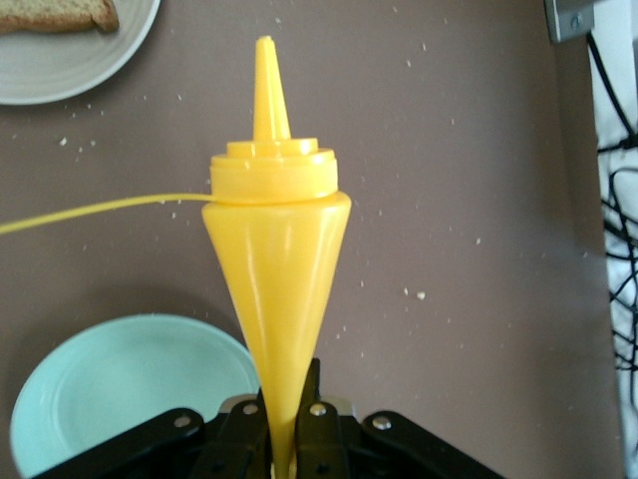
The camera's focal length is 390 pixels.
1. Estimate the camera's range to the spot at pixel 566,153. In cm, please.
38.3 centimeters
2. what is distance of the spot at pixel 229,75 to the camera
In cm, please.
29.1 centimeters
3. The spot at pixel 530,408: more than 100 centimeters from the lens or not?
no
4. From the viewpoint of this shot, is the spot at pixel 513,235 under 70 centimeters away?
yes
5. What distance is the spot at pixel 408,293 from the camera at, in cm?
37.5 centimeters
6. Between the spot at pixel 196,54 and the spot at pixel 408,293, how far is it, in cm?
27.4 centimeters
